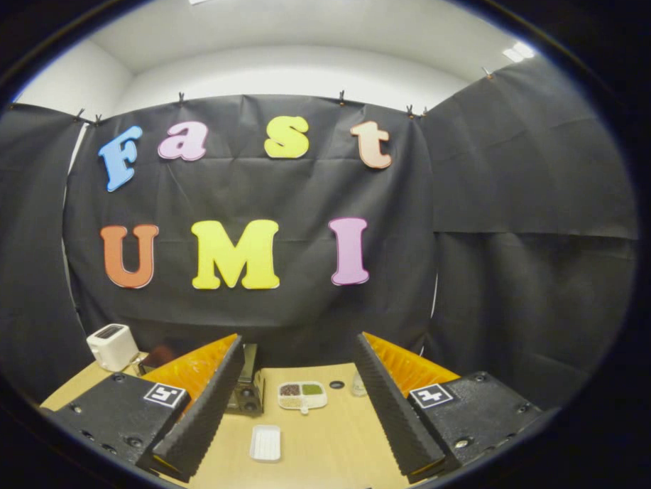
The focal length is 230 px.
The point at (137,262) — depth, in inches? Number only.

28.3

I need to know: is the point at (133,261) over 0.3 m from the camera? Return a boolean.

True

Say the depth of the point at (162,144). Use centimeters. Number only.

73.7

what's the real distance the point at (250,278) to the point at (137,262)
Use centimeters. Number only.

51.7

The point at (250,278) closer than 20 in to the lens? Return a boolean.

False

